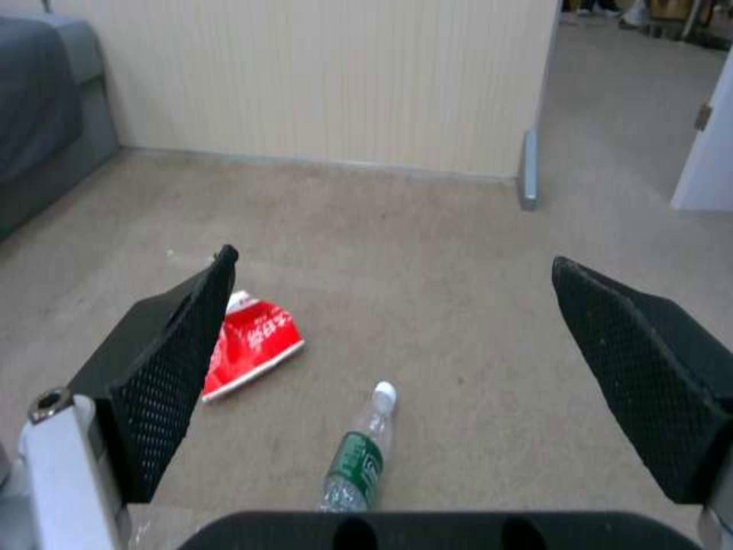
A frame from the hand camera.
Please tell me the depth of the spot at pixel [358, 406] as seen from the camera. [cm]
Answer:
Approx. 55.4cm.
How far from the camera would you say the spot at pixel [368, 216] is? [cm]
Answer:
Approx. 91.6cm.
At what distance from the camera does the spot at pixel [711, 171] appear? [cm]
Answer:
Approx. 90.9cm.
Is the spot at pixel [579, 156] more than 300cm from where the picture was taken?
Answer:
Nope.
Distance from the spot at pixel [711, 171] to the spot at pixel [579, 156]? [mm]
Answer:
Approx. 341mm.
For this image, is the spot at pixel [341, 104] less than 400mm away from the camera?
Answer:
Nope.
